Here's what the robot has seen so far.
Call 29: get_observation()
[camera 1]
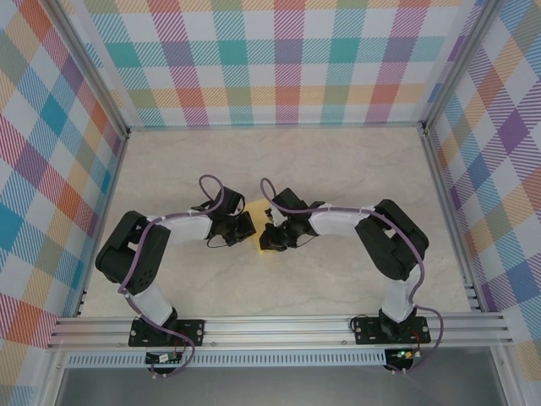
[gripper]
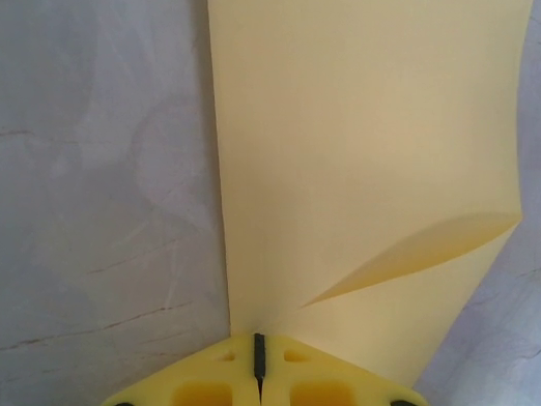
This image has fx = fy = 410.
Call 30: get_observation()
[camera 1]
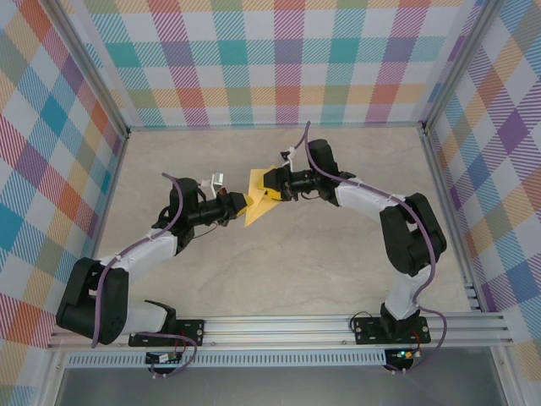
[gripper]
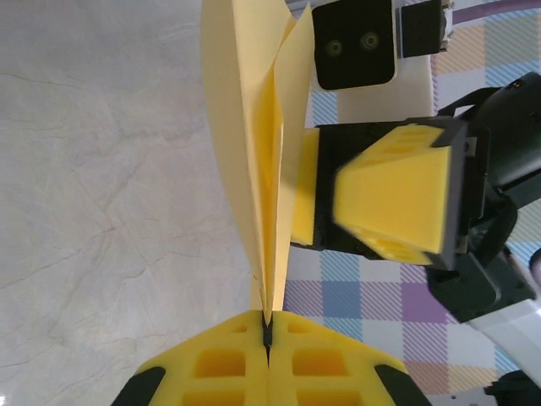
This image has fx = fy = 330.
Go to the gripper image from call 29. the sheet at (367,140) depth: 9.5 cm
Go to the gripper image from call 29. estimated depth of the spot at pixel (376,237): 10.7 cm
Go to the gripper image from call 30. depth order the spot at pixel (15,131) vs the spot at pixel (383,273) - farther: the spot at pixel (383,273)
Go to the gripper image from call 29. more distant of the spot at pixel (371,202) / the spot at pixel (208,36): the spot at pixel (371,202)
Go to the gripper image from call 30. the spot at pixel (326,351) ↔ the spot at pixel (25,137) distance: 22.5 cm
